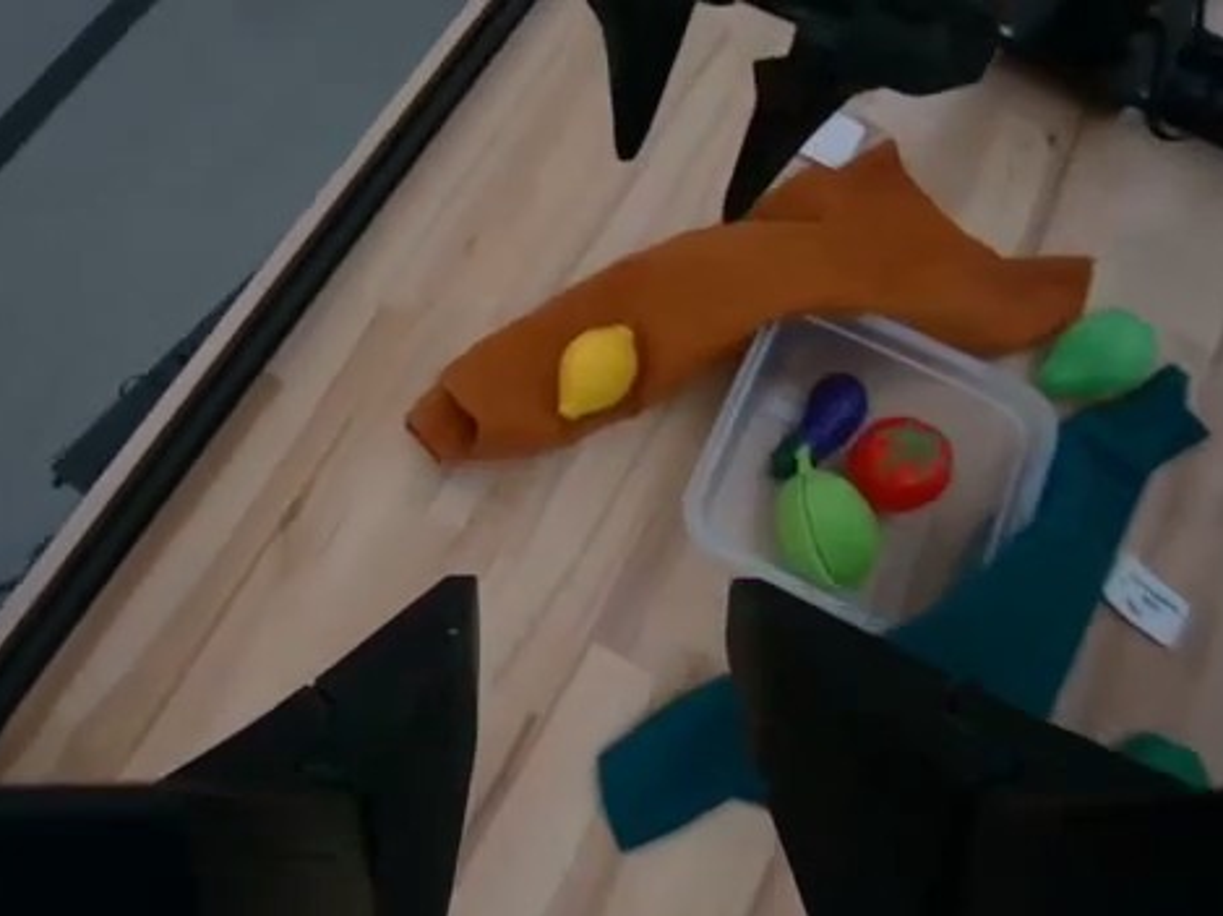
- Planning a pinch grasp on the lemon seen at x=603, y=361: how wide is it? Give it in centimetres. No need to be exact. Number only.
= 5
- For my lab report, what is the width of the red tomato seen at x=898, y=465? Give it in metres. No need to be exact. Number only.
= 0.05
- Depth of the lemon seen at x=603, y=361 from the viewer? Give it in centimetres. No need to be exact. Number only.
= 49
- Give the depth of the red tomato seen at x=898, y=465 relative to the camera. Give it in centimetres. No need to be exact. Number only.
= 47
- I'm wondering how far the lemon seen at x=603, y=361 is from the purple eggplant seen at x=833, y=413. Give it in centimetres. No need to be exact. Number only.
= 14
